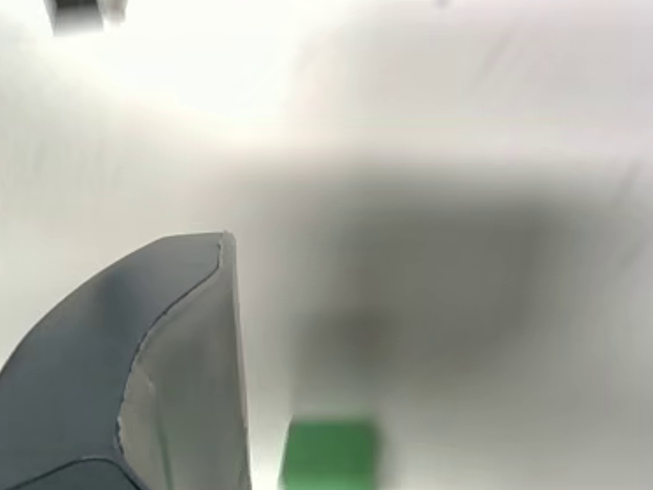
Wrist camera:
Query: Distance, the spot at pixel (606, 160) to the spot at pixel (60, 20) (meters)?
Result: Best guess: 0.201 meters.
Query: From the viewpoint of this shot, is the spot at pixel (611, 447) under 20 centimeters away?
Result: Nope.
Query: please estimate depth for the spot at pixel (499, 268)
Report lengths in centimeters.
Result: About 28.4 centimeters from the camera.
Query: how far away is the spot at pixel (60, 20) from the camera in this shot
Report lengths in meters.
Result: I'd say 0.243 meters.
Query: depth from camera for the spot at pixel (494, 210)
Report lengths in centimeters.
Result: Depth: 27.1 centimeters.
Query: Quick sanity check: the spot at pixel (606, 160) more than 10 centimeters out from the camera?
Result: Yep.
